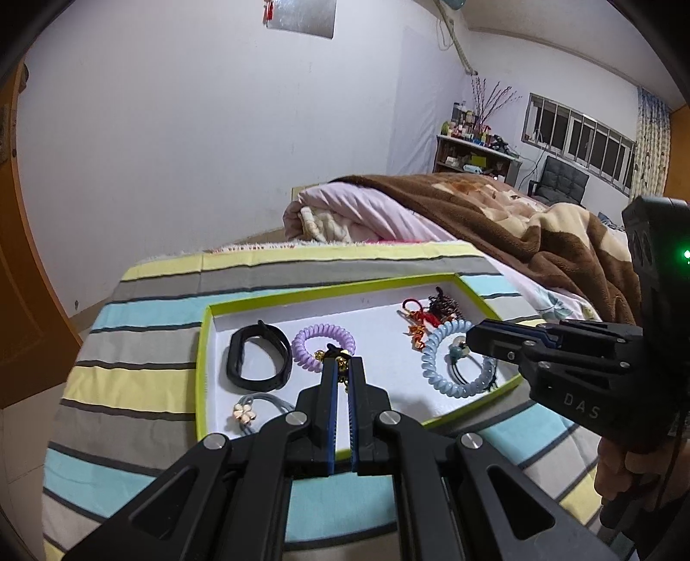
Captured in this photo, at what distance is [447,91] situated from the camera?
1.666 metres

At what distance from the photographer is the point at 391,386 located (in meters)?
0.207

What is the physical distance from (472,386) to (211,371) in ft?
0.636

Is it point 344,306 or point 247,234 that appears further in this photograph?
point 247,234

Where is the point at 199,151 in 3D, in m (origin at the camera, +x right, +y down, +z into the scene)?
(-0.589, -0.605, 0.870)

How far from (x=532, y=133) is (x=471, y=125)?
605 mm

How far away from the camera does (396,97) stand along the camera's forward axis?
1389 mm

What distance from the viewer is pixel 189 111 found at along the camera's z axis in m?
0.734

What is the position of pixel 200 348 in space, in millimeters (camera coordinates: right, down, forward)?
(-108, 40, 181)

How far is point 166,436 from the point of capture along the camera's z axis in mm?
147

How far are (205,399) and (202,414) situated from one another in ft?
0.059

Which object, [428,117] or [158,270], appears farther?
[428,117]

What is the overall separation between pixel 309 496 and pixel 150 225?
1.164 meters

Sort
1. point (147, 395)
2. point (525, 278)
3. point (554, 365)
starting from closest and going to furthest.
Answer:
point (554, 365) < point (147, 395) < point (525, 278)

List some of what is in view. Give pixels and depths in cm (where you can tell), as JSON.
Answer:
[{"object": "striped bedspread", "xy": [142, 380], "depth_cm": 18.0}, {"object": "gold-beaded bracelet", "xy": [334, 356]}, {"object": "brown blanket", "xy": [496, 225], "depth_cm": 58.6}]

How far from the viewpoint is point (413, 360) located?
231mm

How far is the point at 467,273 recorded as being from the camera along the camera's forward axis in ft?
1.157

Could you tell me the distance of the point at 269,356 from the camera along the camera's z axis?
8.70 inches
